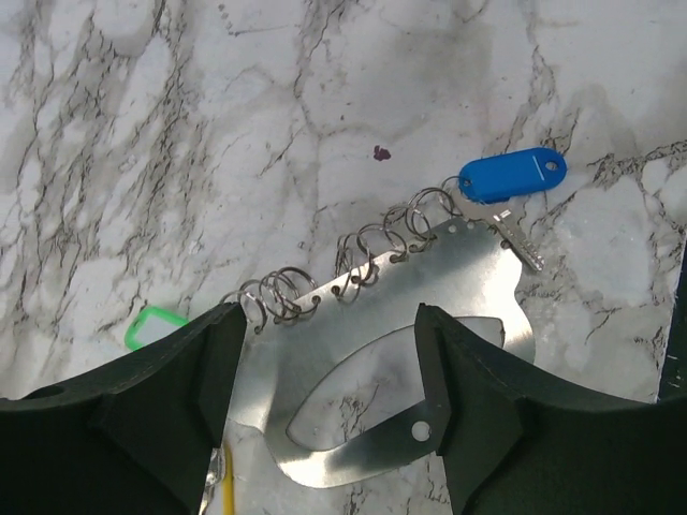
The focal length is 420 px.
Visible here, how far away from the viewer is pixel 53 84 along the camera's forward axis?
259 mm

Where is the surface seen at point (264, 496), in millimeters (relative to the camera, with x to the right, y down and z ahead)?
(-35, 99, 176)

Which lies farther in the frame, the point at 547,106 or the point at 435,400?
the point at 547,106

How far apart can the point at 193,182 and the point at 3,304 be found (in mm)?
120

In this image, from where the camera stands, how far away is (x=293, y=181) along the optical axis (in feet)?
0.702

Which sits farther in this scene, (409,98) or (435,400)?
(409,98)

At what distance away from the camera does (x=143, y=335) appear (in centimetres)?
19.0

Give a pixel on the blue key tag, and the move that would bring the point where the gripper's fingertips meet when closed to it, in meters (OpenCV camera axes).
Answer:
(512, 175), offset (0.083, -0.059, 0.044)

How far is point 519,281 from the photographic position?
0.184 meters

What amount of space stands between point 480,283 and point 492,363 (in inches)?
3.80

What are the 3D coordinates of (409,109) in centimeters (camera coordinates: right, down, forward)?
(3.2, -7.8, 21.5)

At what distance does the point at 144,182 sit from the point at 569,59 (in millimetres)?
230

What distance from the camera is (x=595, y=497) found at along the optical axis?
0.179 ft

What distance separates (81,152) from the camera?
0.241m

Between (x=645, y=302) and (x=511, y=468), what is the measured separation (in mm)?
140

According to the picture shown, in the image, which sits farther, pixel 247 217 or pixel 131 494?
pixel 247 217

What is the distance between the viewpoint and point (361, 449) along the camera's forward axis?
0.175 metres

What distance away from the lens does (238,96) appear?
0.766ft
